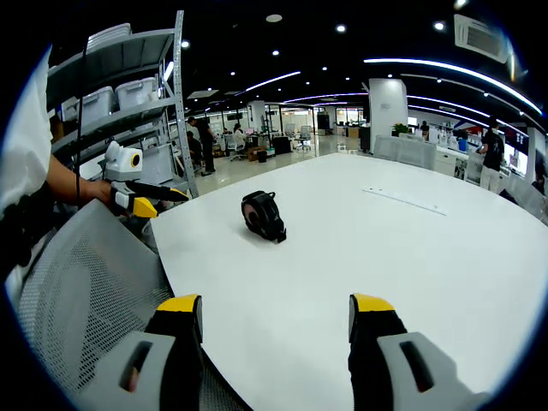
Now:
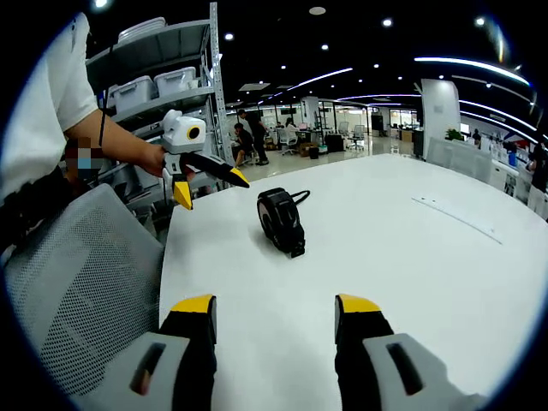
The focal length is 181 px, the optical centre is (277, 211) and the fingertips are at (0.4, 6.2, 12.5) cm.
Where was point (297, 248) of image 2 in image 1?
[280, 236]
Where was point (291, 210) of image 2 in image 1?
[273, 206]
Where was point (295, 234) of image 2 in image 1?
[277, 225]
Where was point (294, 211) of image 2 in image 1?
[275, 208]
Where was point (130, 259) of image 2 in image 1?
[129, 265]
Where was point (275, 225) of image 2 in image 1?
[262, 220]
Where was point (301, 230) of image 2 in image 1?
[281, 222]
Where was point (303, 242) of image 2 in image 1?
[284, 231]
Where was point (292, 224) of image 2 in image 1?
[274, 218]
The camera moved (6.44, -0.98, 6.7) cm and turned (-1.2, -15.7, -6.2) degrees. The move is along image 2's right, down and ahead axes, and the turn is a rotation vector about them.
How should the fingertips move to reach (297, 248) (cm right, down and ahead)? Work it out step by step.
In image 1: (280, 236)
Lens distortion: small
Corrected for the turn = (280, 236) rotated by (1.2, 15.7, 6.2) degrees = (328, 236)
Parallax in x = 328 − 297 = 31 px
Pixels from centre = 328 − 277 = 51 px
Depth = (focal length × move right − pixels from centre × move ahead) / parallax = (181 × 6.44 − 51 × 6.7) / 31 = (1165.64 − 341.7) / 31 = 823.94 / 31 = 26.6 cm
Right of the camera ≈ 3.0 cm
Down from the camera ≈ 5.7 cm
From the fingertips = (right, down, depth) − fingertips = (3.0, 5.7, 26.6) − (0.4, 6.2, 12.5) = (2.6, -0.5, 14.1) cm
Between the fingers? no
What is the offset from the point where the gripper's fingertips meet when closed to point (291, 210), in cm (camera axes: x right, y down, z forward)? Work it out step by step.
In image 1: (273, 206)
Lens distortion: small
Corrected for the turn = (273, 206) rotated by (1.2, 15.7, 6.2) degrees = (324, 204)
Parallax in x = 324 − 291 = 33 px
Pixels from centre = 324 − 277 = 47 px
Depth = (focal length × move right − pixels from centre × move ahead) / parallax = (181 × 6.44 − 47 × 6.7) / 33 = (1165.64 − 314.9) / 33 = 850.74 / 33 = 25.8 cm
Right of the camera = (x − centre x) × depth / focal length = (291 − 277) × 25.8 / 181 = 2.0 cm
Down from the camera = (y − centre y) × depth / focal length = (210 − 211) × 25.8 / 181 = -0.1 cm
From the fingertips = (right, down, depth) − fingertips = (2.0, -0.1, 25.8) − (0.4, 6.2, 12.5) = (1.6, -6.3, 13.3) cm
Between the fingers? no
